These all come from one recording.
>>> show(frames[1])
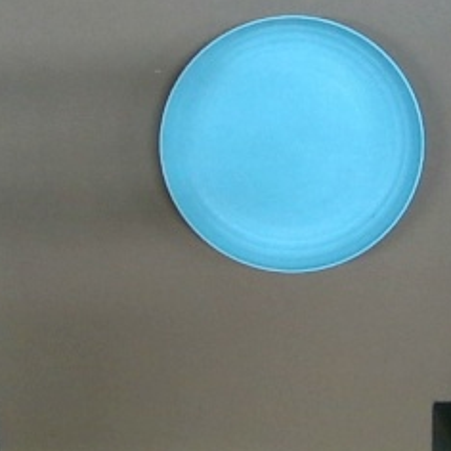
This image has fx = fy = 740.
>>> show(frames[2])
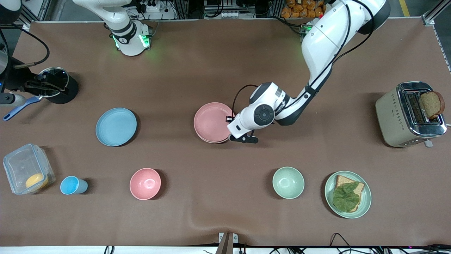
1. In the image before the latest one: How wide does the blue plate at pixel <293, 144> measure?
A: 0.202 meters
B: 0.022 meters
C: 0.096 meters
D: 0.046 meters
A
